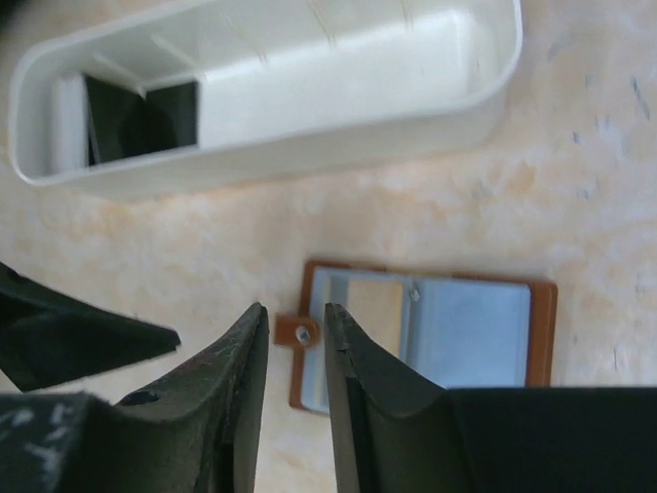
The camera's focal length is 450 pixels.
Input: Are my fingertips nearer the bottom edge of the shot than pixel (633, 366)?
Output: No.
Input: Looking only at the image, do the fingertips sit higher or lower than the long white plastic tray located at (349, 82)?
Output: In the image, the fingertips appear lower than the long white plastic tray located at (349, 82).
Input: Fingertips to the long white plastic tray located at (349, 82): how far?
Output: That's about 8.6 inches.
